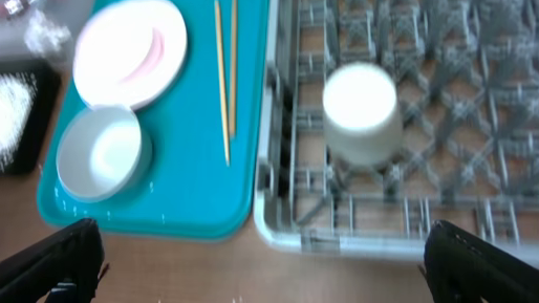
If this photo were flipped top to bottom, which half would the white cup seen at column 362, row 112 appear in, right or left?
right
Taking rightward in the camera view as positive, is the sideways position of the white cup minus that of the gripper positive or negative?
positive
